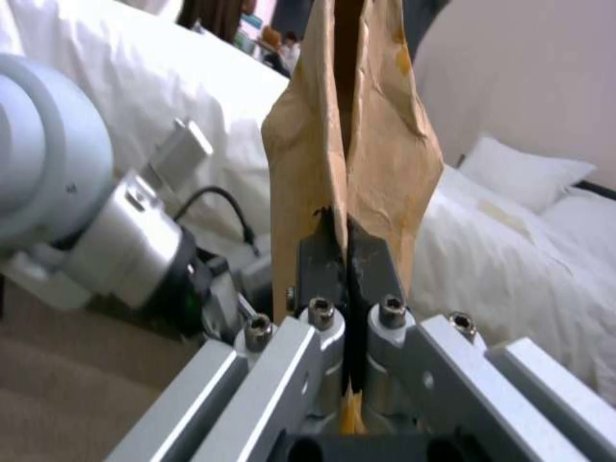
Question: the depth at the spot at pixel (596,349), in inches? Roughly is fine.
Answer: Close to 29 in.

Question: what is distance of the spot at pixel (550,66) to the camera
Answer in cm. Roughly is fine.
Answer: The spot at pixel (550,66) sits about 187 cm away.

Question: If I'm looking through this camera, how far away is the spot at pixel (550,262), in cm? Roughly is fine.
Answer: The camera is 77 cm from the spot at pixel (550,262).

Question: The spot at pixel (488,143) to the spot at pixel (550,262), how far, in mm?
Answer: Just about 1482 mm.

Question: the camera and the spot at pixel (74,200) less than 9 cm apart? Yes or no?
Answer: no

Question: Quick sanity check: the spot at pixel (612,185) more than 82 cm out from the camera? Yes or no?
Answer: yes

